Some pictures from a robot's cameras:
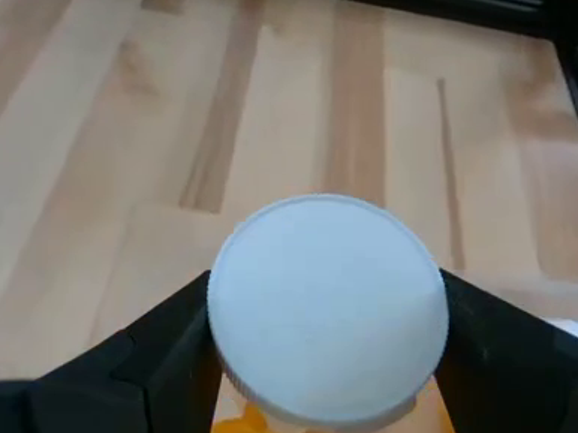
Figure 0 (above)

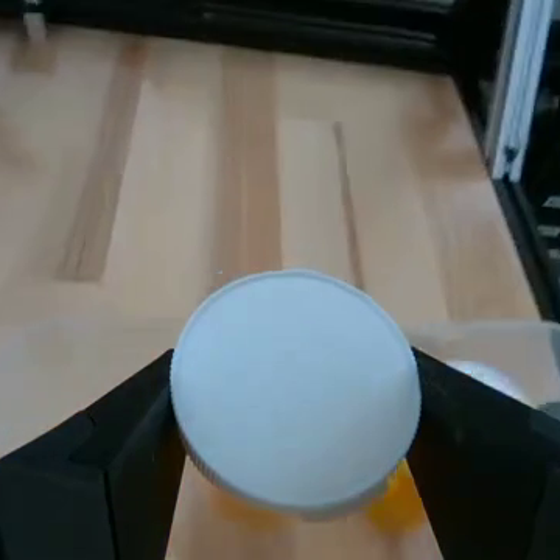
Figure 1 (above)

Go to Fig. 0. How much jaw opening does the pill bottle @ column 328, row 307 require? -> Roughly 43 mm.
